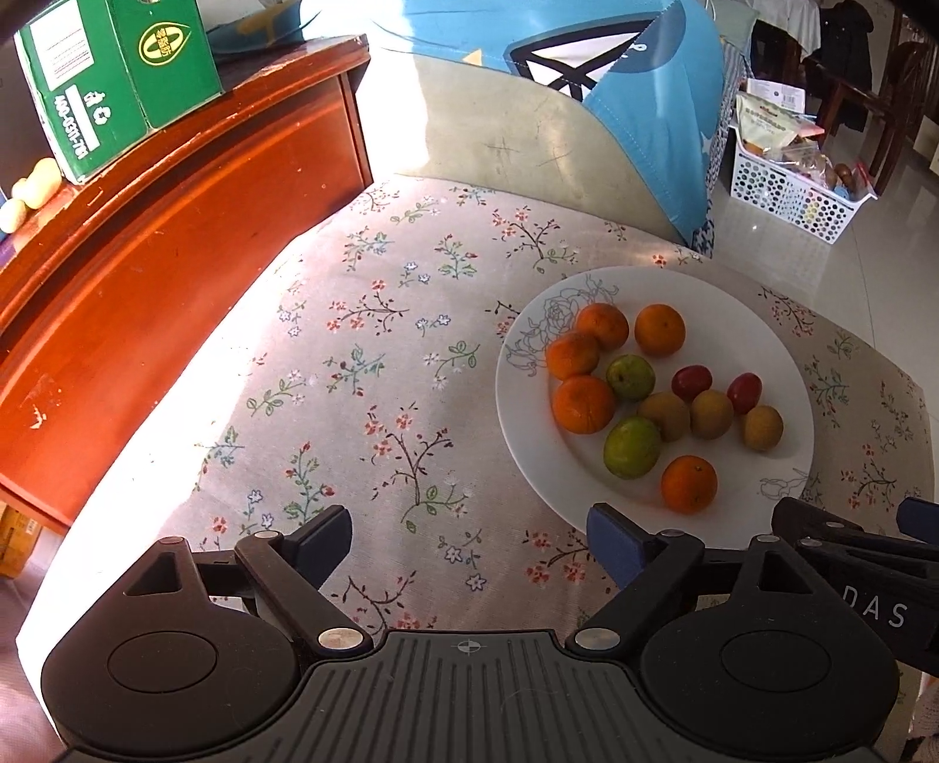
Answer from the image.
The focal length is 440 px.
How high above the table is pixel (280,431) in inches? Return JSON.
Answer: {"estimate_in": 0.0}
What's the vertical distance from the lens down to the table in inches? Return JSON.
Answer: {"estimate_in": 8.8}
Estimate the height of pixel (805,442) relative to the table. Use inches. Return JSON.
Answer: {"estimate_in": 0.6}
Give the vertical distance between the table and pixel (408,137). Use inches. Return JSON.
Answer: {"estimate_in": 1.8}
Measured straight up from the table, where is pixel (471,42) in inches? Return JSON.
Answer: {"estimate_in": 5.8}
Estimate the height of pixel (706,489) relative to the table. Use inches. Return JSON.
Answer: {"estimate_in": 1.0}
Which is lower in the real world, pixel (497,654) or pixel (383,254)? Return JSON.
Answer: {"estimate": "pixel (383,254)"}
